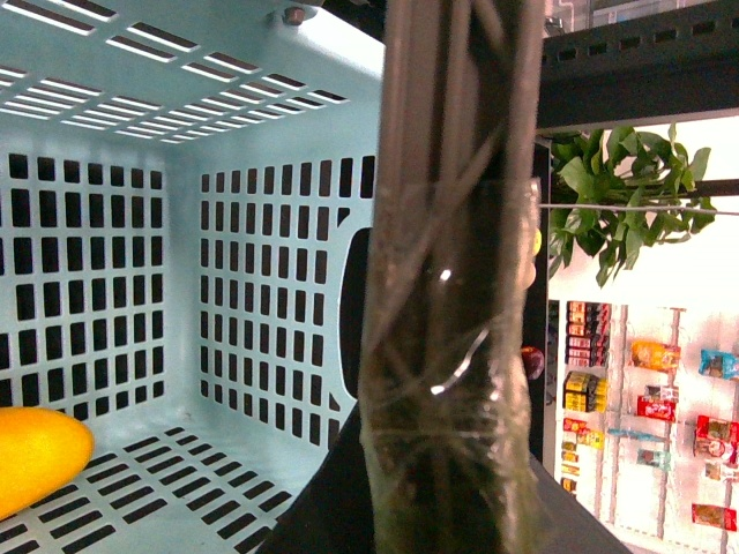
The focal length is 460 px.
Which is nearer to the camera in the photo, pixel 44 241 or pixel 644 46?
pixel 44 241

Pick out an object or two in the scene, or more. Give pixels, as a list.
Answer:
- grey handle [456, 104]

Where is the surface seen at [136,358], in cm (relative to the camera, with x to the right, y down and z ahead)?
(-17.4, 5.6, 34.2)

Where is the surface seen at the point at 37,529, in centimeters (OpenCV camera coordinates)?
(-17.7, 13.1, 24.4)

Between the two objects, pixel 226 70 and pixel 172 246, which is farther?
pixel 172 246

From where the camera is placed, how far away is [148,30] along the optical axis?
0.603 feet

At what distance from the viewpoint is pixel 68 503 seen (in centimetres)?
26.5

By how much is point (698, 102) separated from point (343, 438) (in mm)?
499

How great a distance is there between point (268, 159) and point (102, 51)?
0.436ft

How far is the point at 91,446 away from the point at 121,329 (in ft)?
0.28

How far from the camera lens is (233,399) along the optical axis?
1.154 feet

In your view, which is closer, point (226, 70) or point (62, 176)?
point (226, 70)

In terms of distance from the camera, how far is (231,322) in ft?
1.13

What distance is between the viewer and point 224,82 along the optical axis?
20.4cm

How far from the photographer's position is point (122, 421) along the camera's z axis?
334 millimetres

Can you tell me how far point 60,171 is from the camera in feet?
0.92

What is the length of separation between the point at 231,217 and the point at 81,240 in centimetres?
9.7

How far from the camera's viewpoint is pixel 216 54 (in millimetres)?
178
